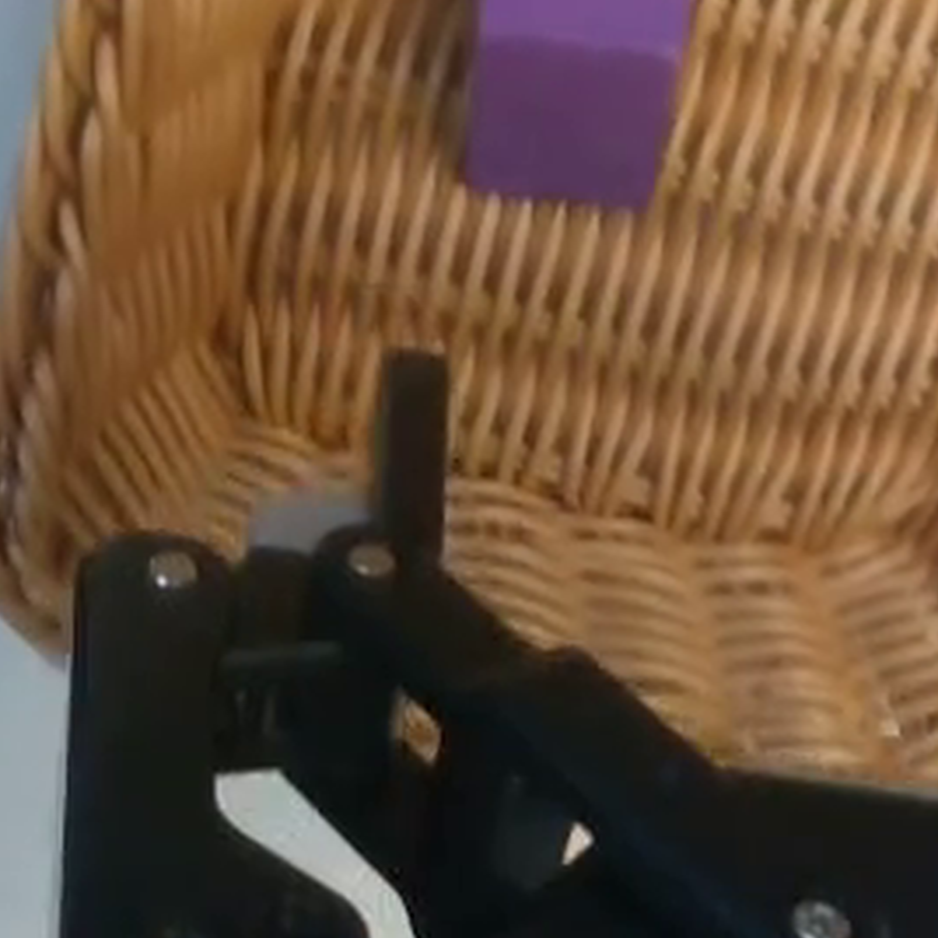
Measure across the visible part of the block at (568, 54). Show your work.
Real size: about 3.0 cm
Opposite edges: (469, 47), (681, 63)
Size in pixels = sqrt((681 - 469)^2 + (63 - 47)^2) = 213 px
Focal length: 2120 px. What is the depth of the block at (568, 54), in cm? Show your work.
Distance from the camera = focal length * real size / size in pixels = 2120 * 3.0 / 213 = 29.9 cm
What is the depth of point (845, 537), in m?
0.382
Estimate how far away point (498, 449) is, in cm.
37.0
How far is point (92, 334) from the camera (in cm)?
31.7
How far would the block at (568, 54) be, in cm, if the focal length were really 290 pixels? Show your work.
Distance from the camera = focal length * real size / size in pixels = 290 * 3.0 / 213 = 4.1 cm
